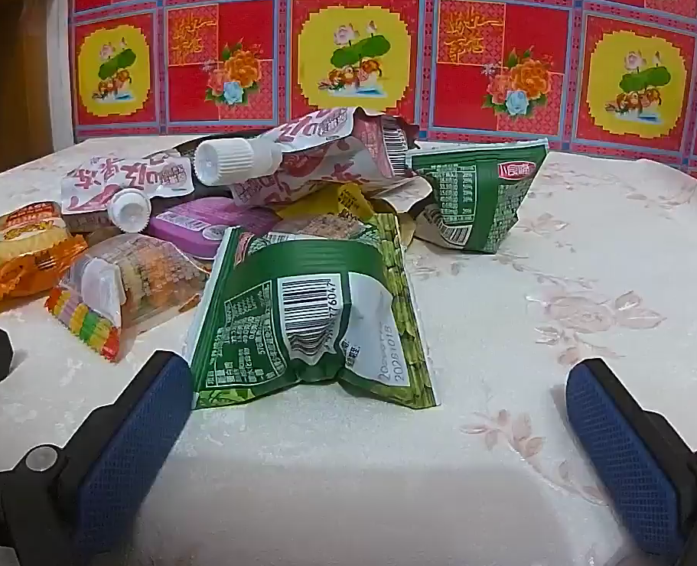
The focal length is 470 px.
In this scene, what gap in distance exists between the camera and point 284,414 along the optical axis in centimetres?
11.6

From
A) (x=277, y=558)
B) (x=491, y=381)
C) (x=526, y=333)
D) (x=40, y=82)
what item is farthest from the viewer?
(x=40, y=82)

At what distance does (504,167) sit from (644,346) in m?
0.089

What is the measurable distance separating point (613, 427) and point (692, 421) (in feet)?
0.136

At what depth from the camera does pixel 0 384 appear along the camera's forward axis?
11.3 cm

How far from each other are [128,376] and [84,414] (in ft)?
0.063

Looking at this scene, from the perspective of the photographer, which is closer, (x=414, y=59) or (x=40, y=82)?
(x=414, y=59)

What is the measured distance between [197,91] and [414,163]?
37.7 cm

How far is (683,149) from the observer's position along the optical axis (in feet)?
1.301

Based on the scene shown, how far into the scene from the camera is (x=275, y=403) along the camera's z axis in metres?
0.119

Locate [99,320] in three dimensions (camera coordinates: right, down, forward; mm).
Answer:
(-79, 14, 135)

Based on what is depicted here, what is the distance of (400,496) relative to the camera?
93mm

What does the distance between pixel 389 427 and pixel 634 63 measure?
1.483 feet

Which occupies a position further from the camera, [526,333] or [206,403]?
[526,333]

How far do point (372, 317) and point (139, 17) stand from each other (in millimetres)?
511

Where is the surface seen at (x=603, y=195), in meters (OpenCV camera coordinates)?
(0.169, -0.055, 0.276)

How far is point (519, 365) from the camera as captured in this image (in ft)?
0.433

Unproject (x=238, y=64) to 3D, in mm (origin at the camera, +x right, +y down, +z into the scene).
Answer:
(-120, -226, 448)

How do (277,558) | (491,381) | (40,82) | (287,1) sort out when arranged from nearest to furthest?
(277,558) → (491,381) → (287,1) → (40,82)

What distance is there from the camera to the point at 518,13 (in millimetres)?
374

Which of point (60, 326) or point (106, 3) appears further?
point (106, 3)

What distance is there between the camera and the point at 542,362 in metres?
0.132

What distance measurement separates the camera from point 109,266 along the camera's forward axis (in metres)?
0.138
